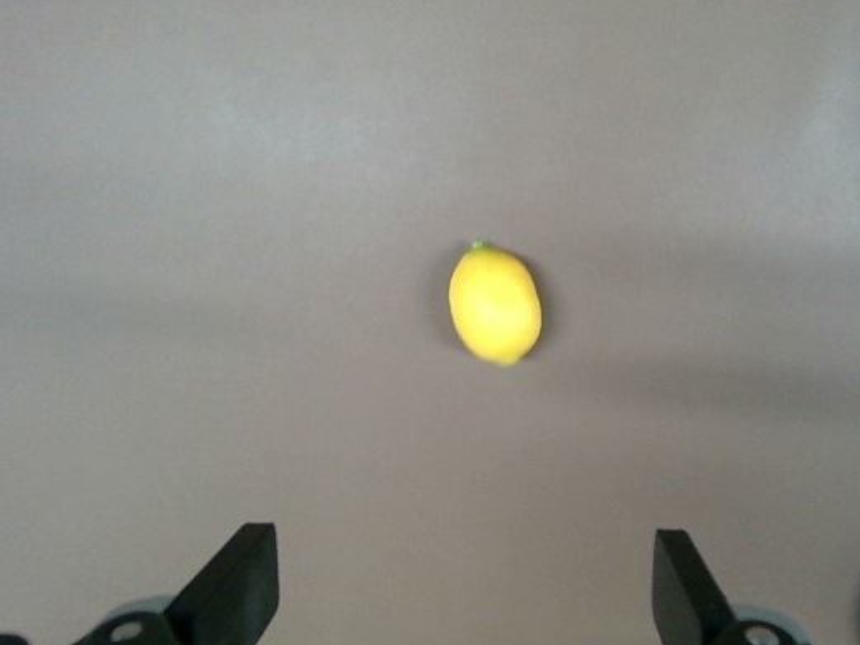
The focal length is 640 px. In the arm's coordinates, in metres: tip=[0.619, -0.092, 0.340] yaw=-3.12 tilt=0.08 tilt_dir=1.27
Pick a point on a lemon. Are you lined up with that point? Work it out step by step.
Lemon: pixel (496, 310)
Going straight down, the gripper lands at: (503, 336)
Offset right in the picture ≈ -0.006 m
Offset up in the picture ≈ 0.019 m
Picture right, in the arm's axes = (cos(yaw), sin(yaw)) = (cos(-3.12), sin(-3.12)) = (-1.000, -0.022)
Picture up, in the arm's axes = (-sin(yaw), cos(yaw)) = (0.022, -1.000)
Move = offset right · picture right + offset up · picture up = -0.006 · (-1.000, -0.022) + 0.019 · (0.022, -1.000) = (0.006, -0.019) m
Goal = tip + move = (0.619, -0.092) + (0.006, -0.019) = (0.625, -0.111) m
Length of the move = √(0.006² + (-0.019)²) = 0.01992 m
Lined up (within 0.02 m)? 0.01992 < 0.02, so yes
